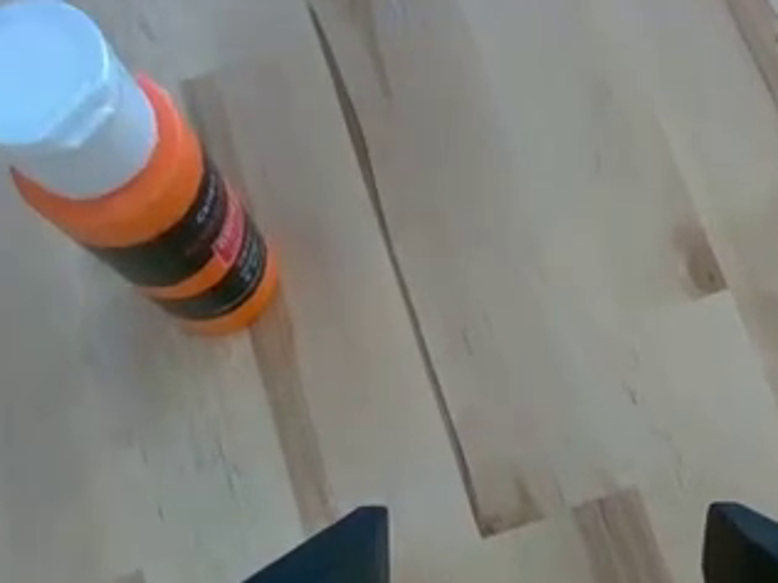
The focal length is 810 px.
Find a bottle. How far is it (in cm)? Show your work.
Pixel: (117, 179)
Edges: (59, 226), (174, 107)
Apparent size = sqrt((174 - 59)^2 + (226 - 107)^2) = 165 px
True size: about 3.1 cm
Depth = focal length * true size / apparent size = 810 * 3.1 / 165 = 15.2 cm
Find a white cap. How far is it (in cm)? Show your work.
Pixel: (40, 90)
Edges: (7, 154), (102, 40)
Apparent size = sqrt((102 - 7)^2 + (154 - 40)^2) = 148 px
True size: about 2.4 cm
Depth = focal length * true size / apparent size = 810 * 2.4 / 148 = 13.1 cm
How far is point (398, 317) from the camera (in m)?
0.225
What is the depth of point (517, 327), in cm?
22.4
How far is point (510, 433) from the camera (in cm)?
21.8
